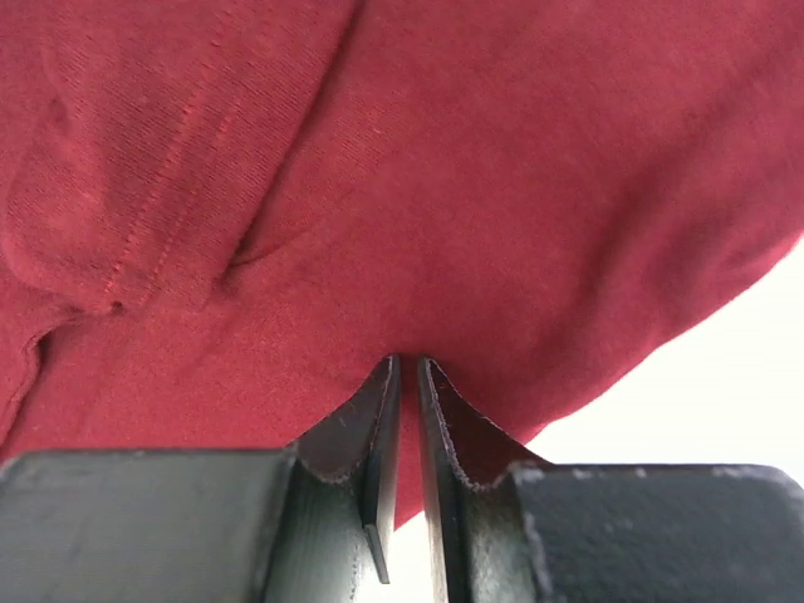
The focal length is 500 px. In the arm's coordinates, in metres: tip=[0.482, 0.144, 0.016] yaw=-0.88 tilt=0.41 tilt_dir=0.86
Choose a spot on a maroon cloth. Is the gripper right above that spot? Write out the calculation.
Maroon cloth: pixel (264, 195)
Where the gripper would land: (407, 368)
Error right in the image ≈ -0.035 m
Error up in the image ≈ 0.054 m
Image right, in the arm's axes = (cos(yaw), sin(yaw)) = (cos(-0.88), sin(-0.88)) = (0.637, -0.771)
Image up, in the arm's axes = (-sin(yaw), cos(yaw)) = (0.771, 0.637)
Move = error right × image right + error up × image up = -0.035 × (0.637, -0.771) + 0.054 × (0.771, 0.637) = (0.019, 0.061) m
Target = tip + move = (0.482, 0.144) + (0.019, 0.061) = (0.501, 0.205) m
Distance to move = √(0.019² + 0.061²) = 0.064 m
Lined up (within 0.02 m)? 0.064 ≥ 0.02, so no
